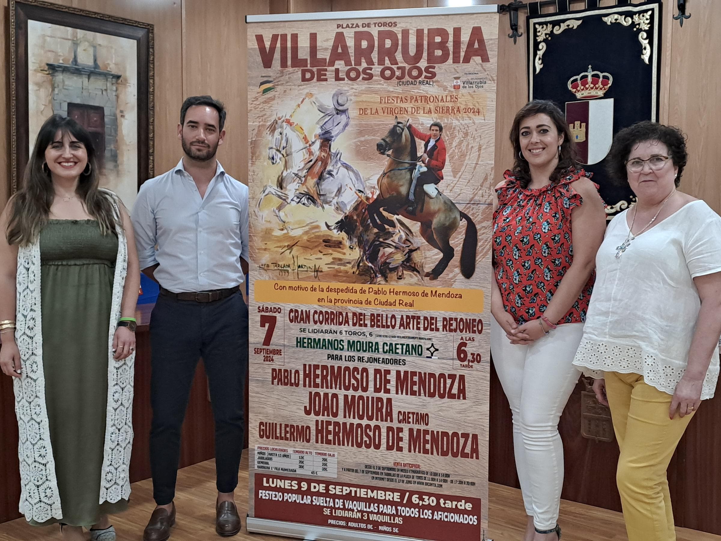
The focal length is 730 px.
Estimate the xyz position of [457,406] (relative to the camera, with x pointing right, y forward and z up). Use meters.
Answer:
(0.33, 2.49, -0.47)

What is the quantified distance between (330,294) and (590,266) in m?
0.91

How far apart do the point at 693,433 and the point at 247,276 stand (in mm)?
2174

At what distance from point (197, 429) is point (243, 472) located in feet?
1.03

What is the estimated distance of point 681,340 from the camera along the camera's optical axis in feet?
6.38

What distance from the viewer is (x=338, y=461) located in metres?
2.65

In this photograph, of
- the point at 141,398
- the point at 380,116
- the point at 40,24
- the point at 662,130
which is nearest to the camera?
the point at 662,130

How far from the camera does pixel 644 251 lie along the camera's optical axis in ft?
6.47

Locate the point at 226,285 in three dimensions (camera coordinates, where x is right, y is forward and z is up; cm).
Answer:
(-50, 278, -5)

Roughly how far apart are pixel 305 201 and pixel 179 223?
489mm

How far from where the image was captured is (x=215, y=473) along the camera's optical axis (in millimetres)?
3484

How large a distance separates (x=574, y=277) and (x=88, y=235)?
1.64 metres

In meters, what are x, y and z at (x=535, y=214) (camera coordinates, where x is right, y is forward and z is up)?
(0.58, 2.38, 0.19)

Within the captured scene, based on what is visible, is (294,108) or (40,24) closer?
(294,108)

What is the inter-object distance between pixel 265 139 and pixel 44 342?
1.01m

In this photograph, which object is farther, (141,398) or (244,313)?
(141,398)

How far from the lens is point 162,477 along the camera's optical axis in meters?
2.84

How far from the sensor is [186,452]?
365 centimetres

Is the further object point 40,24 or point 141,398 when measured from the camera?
point 40,24

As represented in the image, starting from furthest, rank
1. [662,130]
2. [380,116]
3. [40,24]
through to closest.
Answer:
1. [40,24]
2. [380,116]
3. [662,130]

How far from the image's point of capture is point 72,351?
2.57 meters

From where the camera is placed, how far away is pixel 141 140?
5203 millimetres

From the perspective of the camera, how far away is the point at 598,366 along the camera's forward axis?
6.76 feet
